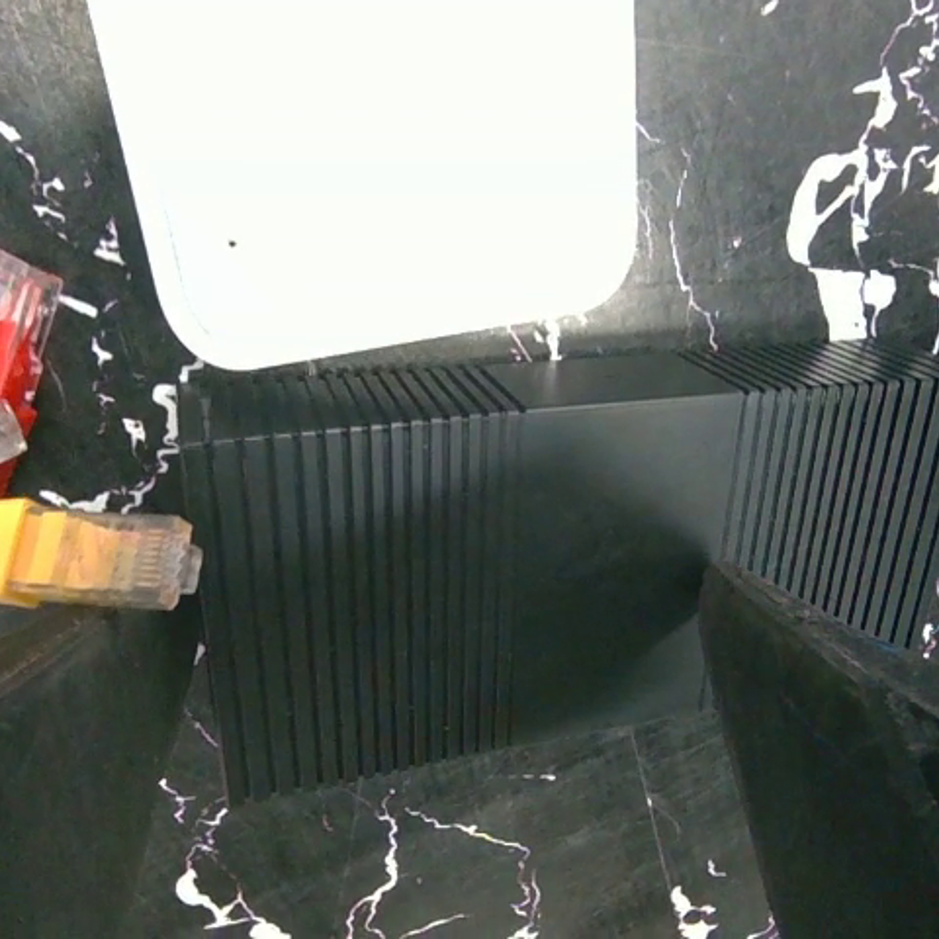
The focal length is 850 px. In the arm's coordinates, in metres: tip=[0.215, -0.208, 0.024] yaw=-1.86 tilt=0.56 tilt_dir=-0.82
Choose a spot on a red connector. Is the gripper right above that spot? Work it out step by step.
Red connector: at (2, 308)
Where the gripper would land: (448, 578)
Offset right in the picture ≈ -0.063 m
Offset up in the picture ≈ 0.051 m
Picture right, in the arm's axes = (cos(yaw), sin(yaw)) = (cos(-1.86), sin(-1.86)) = (-0.285, -0.958)
Picture up, in the arm's axes = (-sin(yaw), cos(yaw)) = (0.958, -0.285)
Move = offset right · picture right + offset up · picture up = -0.063 · (-0.285, -0.958) + 0.051 · (0.958, -0.285) = (0.067, 0.046) m
New position = tip + move = (0.215, -0.208) + (0.067, 0.046) = (0.282, -0.162) m
Distance to move = √(0.067² + 0.046²) = 0.081 m
Lined up (within 0.02 m)? 0.081 ≥ 0.02, so no
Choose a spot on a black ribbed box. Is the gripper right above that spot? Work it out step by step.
Black ribbed box: at (468, 519)
Where the gripper would land: (448, 578)
Offset right in the picture ≈ -0.001 m
Offset up in the picture ≈ 0.016 m
Picture right, in the arm's axes = (cos(yaw), sin(yaw)) = (cos(-1.86), sin(-1.86)) = (-0.285, -0.958)
Picture up, in the arm's axes = (-sin(yaw), cos(yaw)) = (0.958, -0.285)
Move = offset right · picture right + offset up · picture up = -0.001 · (-0.285, -0.958) + 0.016 · (0.958, -0.285) = (0.016, -0.004) m
New position = tip + move = (0.215, -0.208) + (0.016, -0.004) = (0.231, -0.212) m
Distance to move = √(0.016² + (-0.004)²) = 0.016 m
Lined up (within 0.02 m)? 0.016 < 0.02, so yes
